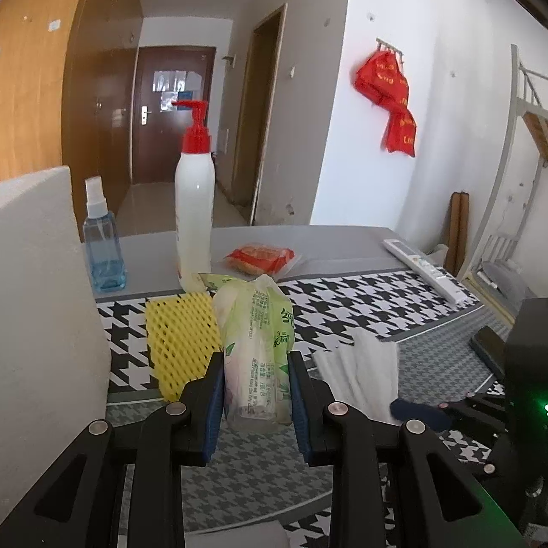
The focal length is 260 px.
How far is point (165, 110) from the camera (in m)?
2.713
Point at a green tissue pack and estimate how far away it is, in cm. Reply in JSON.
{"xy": [258, 352], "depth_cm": 10.6}
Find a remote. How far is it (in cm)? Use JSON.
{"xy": [426, 269], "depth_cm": 37.6}
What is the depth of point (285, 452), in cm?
15.8
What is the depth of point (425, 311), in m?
0.311
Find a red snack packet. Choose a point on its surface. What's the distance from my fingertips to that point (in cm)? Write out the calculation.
Where the fingertips would meet: pixel (255, 359), depth ~ 13.1 cm
Red snack packet: pixel (260, 257), depth ~ 32.4 cm
Forward = object depth - fingertip depth = 32.4 - 13.1 = 19.3 cm
Right of the fingertips ~ 0.6 cm
Down from the fingertips ~ -7.7 cm
Total distance = sqrt(forward**2 + right**2 + down**2) = sqrt(19.3**2 + 0.6**2 + (-7.7)**2) = 20.8 cm
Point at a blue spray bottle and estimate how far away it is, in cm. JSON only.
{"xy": [103, 250], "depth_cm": 24.6}
